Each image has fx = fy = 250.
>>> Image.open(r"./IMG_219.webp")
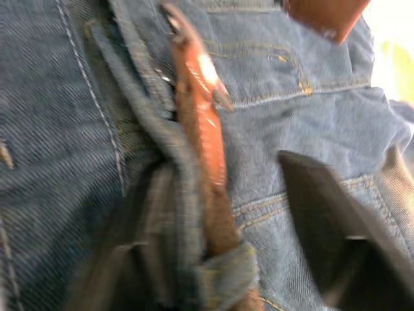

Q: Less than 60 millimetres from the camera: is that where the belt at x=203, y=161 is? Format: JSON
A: {"answer": false}
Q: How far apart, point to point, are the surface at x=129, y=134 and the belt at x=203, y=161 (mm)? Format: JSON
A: {"answer_mm": 31}
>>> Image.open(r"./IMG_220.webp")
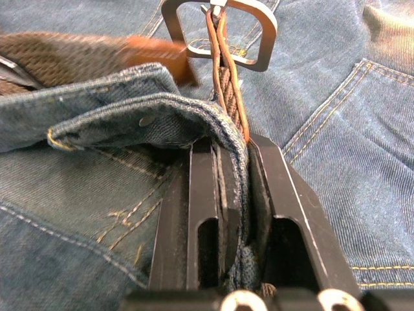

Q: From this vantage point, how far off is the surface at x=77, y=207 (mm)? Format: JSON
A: {"answer_mm": 100}
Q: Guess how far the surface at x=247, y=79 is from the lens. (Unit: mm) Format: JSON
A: {"answer_mm": 155}
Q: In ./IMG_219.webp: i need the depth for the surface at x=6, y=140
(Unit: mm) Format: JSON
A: {"answer_mm": 74}
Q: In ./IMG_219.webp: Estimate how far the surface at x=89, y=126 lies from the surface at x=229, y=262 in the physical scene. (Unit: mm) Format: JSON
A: {"answer_mm": 67}
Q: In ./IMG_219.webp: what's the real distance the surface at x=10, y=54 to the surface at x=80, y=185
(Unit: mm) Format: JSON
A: {"answer_mm": 50}
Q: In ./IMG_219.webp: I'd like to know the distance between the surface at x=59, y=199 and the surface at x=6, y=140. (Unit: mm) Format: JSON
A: {"answer_mm": 23}
